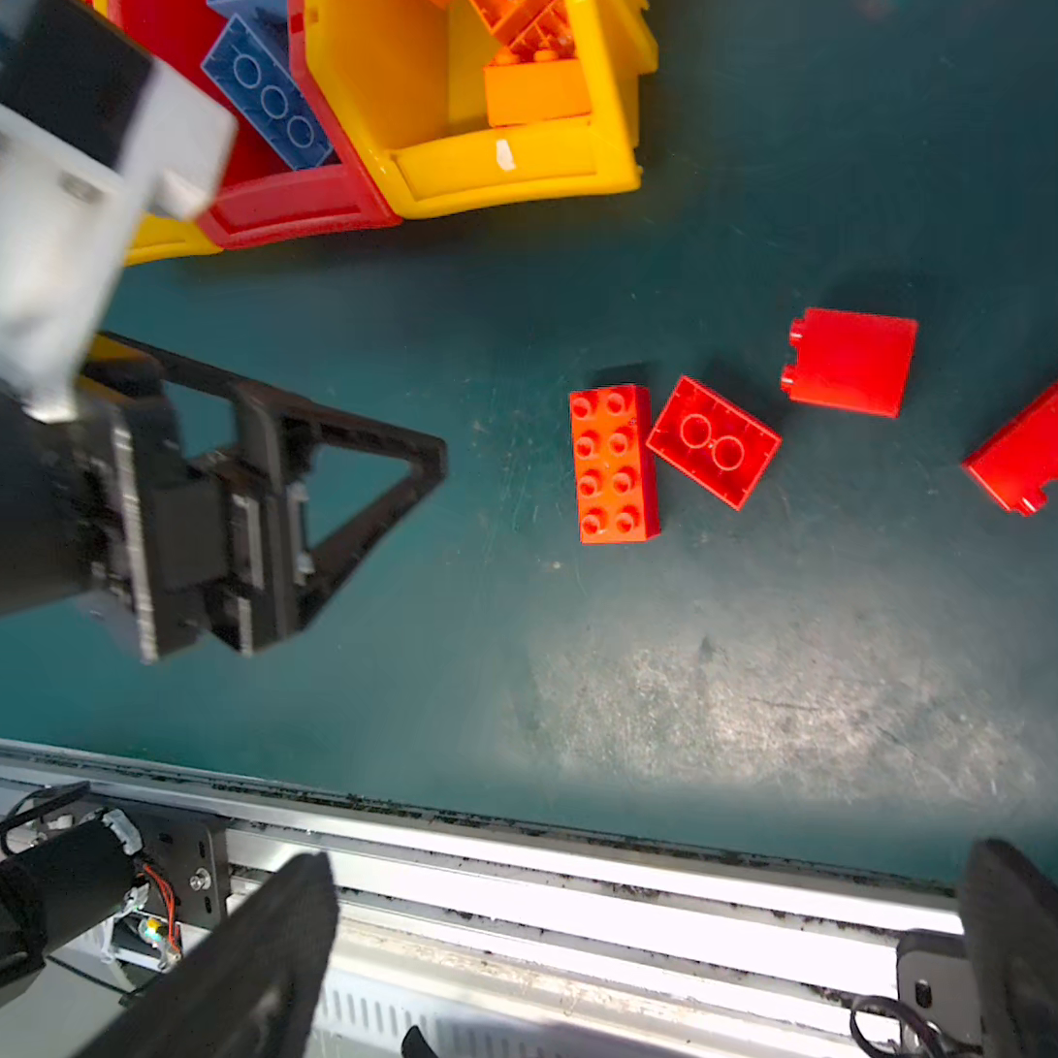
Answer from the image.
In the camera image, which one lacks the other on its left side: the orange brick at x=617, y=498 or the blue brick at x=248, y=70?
the blue brick
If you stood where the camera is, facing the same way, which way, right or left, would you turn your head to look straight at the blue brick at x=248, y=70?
left
